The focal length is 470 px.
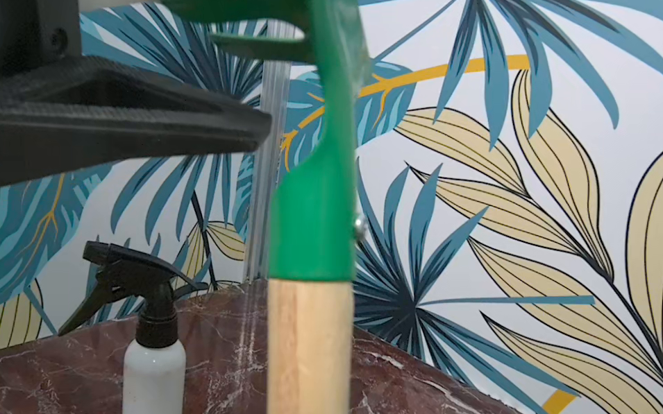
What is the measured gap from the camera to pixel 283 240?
3.14 inches

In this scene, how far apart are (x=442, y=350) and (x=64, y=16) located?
2.005ft

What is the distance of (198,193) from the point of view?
74.3 cm

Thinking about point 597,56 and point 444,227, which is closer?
point 597,56

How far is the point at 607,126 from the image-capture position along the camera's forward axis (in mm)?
535

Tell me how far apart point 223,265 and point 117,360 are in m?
0.322

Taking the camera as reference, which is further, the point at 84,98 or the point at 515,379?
the point at 515,379

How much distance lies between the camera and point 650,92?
51.2 centimetres

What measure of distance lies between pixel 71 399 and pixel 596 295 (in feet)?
1.882

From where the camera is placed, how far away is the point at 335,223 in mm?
79

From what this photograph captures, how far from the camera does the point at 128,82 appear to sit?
0.457 ft

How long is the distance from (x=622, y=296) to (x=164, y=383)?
0.483m

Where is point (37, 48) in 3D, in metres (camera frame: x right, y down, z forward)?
(-0.087, -0.043, 0.137)

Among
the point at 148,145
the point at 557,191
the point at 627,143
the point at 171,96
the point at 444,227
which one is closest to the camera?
the point at 148,145

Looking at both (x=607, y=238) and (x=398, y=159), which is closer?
(x=607, y=238)

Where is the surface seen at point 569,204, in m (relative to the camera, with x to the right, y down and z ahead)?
(0.270, 0.001, 0.557)

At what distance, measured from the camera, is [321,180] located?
0.261 feet

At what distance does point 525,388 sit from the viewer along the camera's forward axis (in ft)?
1.925

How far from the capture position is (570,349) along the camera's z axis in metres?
0.558

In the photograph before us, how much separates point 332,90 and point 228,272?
79.1cm

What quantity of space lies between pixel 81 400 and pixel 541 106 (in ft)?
1.922

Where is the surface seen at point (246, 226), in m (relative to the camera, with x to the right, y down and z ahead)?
(-0.157, 0.035, 0.845)

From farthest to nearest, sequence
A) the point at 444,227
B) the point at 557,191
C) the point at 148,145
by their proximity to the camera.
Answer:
1. the point at 444,227
2. the point at 557,191
3. the point at 148,145
